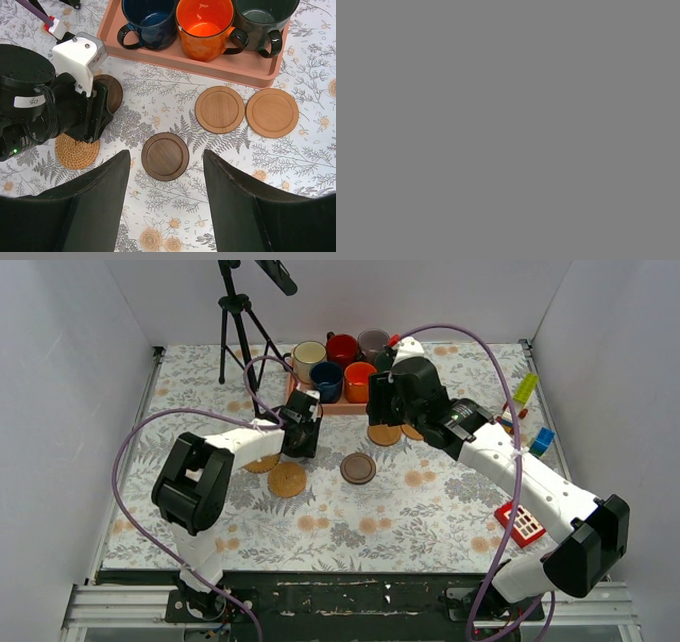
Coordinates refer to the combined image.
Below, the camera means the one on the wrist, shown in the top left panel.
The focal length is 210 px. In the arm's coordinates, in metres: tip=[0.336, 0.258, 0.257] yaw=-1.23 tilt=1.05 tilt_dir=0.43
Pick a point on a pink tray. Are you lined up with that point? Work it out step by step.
Pink tray: at (184, 63)
Spot straight below the gripper: (188, 159)
Offset right in the picture ≈ -0.004 m
Offset up in the picture ≈ 0.172 m
Picture right, in the arm's axes = (cos(yaw), sin(yaw)) = (cos(-1.23), sin(-1.23)) = (0.334, -0.942)
Picture up, in the arm's axes = (-sin(yaw), cos(yaw)) = (0.942, 0.334)
Move = offset right × picture right + offset up × picture up = -0.004 × (0.334, -0.942) + 0.172 × (0.942, 0.334) = (0.161, 0.061) m
Goal = tip + move = (0.336, 0.258) + (0.161, 0.061) = (0.497, 0.319) m
Distance to move = √(0.161² + 0.061²) = 0.172 m
Lined up (within 0.02 m)? 0.172 ≥ 0.02, so no
